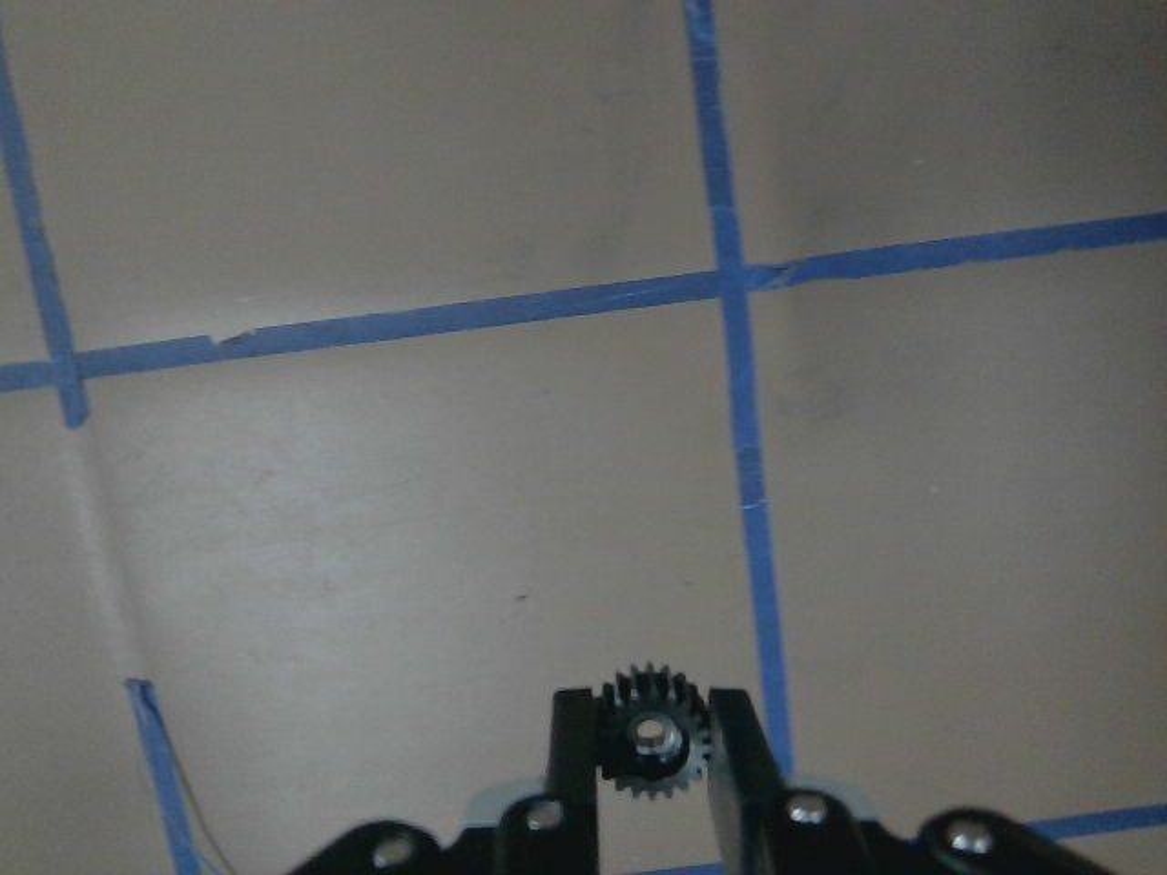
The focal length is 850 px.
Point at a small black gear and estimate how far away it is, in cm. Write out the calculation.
Pixel: (653, 719)
Opposite edges: (654, 668), (654, 795)
Size in pixels = 795 - 668 = 127 px
Real size ~ 2.2 cm
Distance = focal length * real size / size in pixels = 850 * 2.2 / 127 = 14.7 cm
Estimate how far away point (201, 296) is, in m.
0.31
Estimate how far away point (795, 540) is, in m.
0.33
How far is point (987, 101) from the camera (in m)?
0.30
